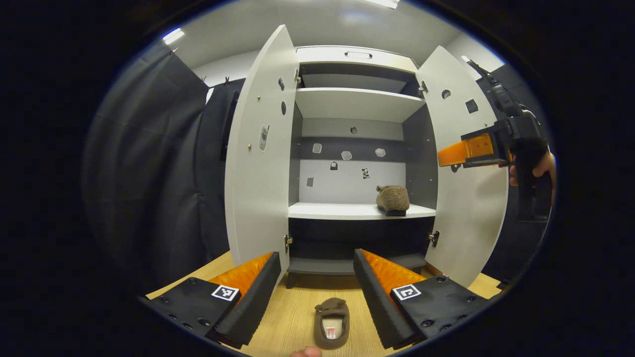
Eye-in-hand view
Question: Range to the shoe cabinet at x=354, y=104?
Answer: Close to 21.4 inches.

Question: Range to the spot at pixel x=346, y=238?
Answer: Close to 25.3 inches.

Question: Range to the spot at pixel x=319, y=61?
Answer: Close to 17.9 inches.

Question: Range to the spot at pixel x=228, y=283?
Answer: Close to 3.0 inches.

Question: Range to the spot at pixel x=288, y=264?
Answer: Close to 15.0 inches.

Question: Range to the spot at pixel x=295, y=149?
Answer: Close to 24.5 inches.

